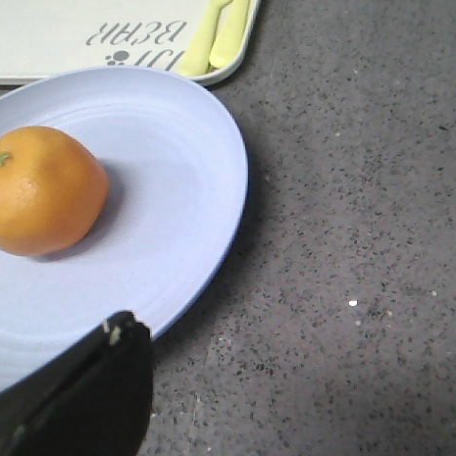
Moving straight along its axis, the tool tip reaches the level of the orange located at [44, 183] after 0.143 m.
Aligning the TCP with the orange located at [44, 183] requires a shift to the left.
